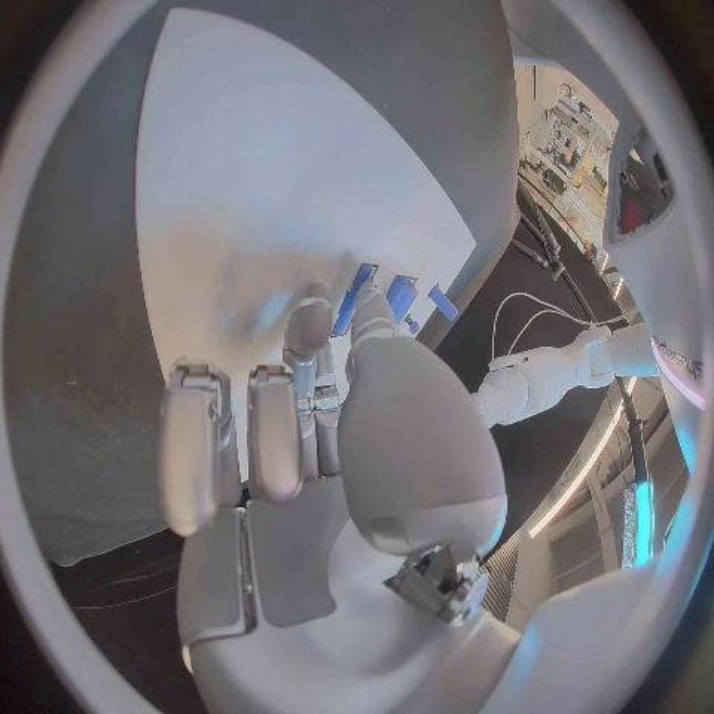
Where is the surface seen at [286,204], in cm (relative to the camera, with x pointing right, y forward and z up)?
(-2.9, 7.9, 5.6)

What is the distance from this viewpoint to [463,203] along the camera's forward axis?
176 millimetres

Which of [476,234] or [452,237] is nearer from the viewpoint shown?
[452,237]

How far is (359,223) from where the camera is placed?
114mm

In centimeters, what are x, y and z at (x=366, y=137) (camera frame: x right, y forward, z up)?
(0.9, 7.7, 8.8)

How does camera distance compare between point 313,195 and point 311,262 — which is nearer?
point 313,195

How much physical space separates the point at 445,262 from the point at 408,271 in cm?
9.2

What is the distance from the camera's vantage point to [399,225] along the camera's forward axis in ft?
0.45

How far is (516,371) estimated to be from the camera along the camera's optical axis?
314 mm

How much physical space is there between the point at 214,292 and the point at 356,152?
89mm

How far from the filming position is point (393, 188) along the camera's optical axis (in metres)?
0.11

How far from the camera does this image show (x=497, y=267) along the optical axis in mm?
592

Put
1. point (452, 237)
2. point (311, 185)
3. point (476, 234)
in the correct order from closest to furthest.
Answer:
point (311, 185) < point (452, 237) < point (476, 234)

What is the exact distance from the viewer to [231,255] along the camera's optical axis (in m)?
0.08

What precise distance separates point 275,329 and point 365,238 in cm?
7.7

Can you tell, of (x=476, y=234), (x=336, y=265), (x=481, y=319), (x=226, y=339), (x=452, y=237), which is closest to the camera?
(x=226, y=339)

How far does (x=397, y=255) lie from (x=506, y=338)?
27.74 inches

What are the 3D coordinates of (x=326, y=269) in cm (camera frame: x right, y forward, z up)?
(-1.5, 12.2, 4.4)

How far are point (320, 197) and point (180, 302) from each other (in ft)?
0.26

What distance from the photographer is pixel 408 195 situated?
122mm

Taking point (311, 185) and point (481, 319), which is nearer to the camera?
point (311, 185)

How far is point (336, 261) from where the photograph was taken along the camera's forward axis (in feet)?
0.40

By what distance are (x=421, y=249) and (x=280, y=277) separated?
0.14 m
